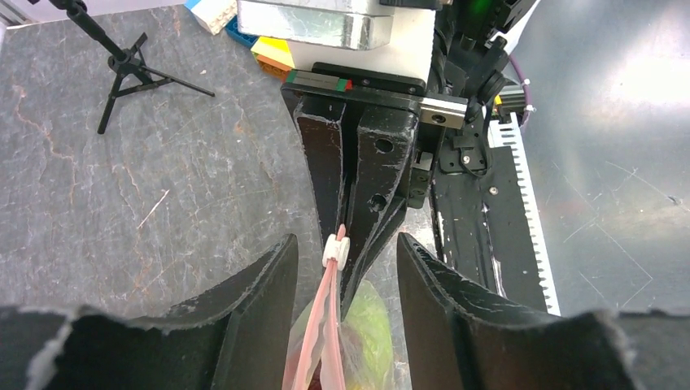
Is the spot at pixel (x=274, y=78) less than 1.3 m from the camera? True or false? True
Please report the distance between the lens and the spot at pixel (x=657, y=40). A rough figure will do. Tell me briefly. I'd estimate 0.51 m.
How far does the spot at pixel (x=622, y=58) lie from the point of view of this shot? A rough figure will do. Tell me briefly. Maybe 0.51 m.
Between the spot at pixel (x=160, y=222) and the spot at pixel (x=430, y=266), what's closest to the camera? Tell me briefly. The spot at pixel (x=430, y=266) is closer.
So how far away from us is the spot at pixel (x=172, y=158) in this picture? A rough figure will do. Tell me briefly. About 0.52 m from the camera.
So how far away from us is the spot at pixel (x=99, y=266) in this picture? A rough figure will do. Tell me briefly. The depth is 0.48 m.
